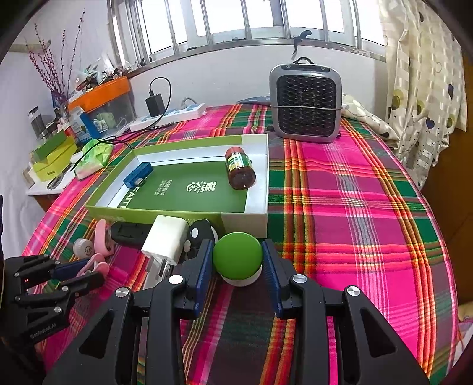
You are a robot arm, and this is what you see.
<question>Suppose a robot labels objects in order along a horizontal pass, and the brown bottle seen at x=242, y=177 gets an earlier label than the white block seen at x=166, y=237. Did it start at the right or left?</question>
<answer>Right</answer>
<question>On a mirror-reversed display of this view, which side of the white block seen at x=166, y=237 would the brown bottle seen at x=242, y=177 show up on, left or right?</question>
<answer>Left</answer>
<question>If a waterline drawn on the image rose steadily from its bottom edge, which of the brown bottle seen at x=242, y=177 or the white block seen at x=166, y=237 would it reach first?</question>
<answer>The white block</answer>
